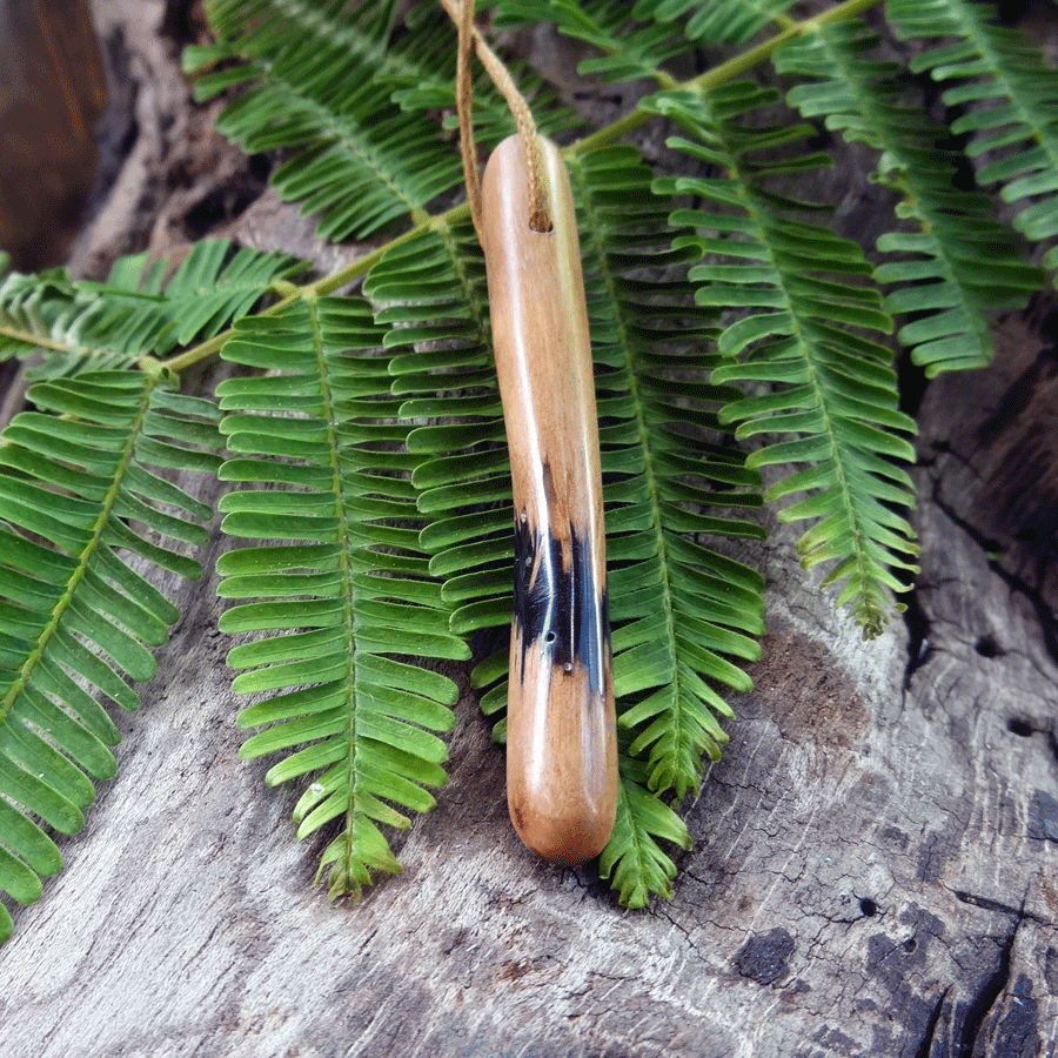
Depth estimate for the fern leaflet near [332, 584], please. -> The fern leaflet near [332, 584] appears at a camera distance of 6.2 inches.
Give the 3D distance separating the fern leaflet near [332, 584] and the fern frond near [661, 481]. -> The distance from the fern leaflet near [332, 584] to the fern frond near [661, 481] is 1.6 inches.
Estimate the distance between the camera and the black resin inlay. -> Seen from the camera, the black resin inlay lies at a depth of 5.8 inches.
Is the point at [1024, 673] further away from the camera than the point at [205, 881]? Write 1 for yes and 0 for no. -> 1
Camera distance of the wooden pendant near [553, 517]? -> From where the picture was taken, the wooden pendant near [553, 517] is about 6.0 inches away.
I want to know how far the point at [205, 881] is from the black resin inlay near [560, 603]. -> In the real scene, the point at [205, 881] and the black resin inlay near [560, 603] are separated by 2.0 inches, point to point.
Say the depth of the fern frond near [661, 481]. -> The depth at the fern frond near [661, 481] is 6.5 inches.
camera to the point at [577, 416] distance pls -> The picture puts the point at [577, 416] at a depth of 6.1 inches.
